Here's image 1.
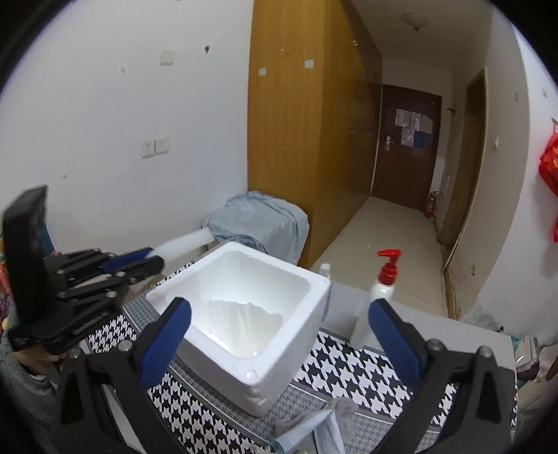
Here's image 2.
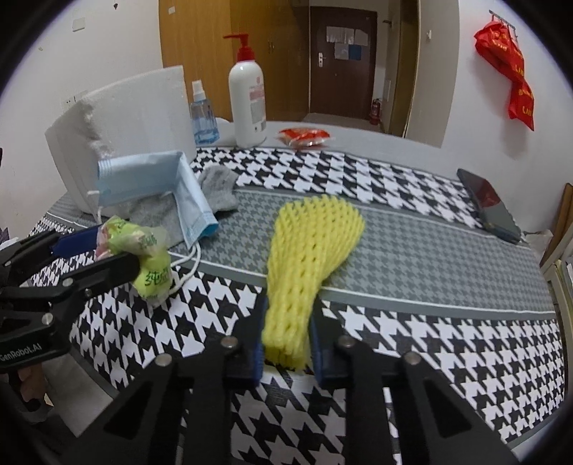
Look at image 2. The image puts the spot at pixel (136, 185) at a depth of 15.7cm.
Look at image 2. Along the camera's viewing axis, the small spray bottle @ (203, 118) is 33.8cm out.
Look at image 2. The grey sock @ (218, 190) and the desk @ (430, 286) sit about 22.7cm from each other.
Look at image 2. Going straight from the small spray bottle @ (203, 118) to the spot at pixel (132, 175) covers 25.9cm.
